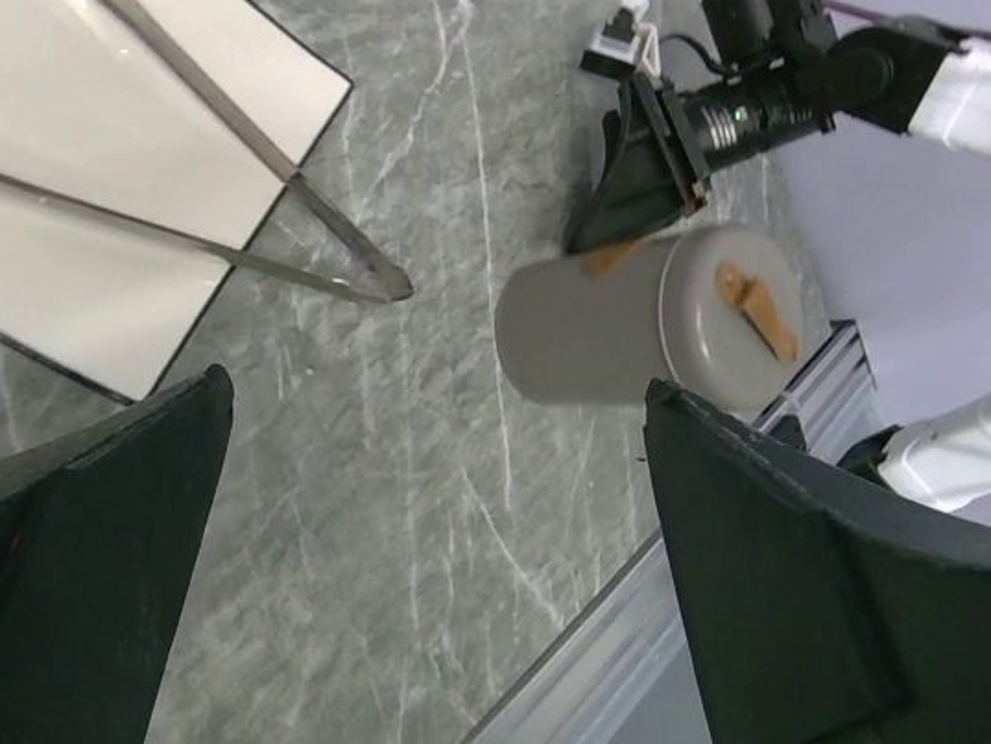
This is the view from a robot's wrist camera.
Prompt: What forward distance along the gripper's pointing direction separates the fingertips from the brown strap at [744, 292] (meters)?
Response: Roughly 0.174 m ahead of the tips.

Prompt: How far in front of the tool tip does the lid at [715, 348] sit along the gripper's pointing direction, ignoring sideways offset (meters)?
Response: Close to 0.142 m.

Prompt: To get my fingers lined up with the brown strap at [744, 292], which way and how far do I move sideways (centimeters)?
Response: 15.5 cm right, more or less.

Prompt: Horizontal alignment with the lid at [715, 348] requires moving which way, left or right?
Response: Right, that's it.

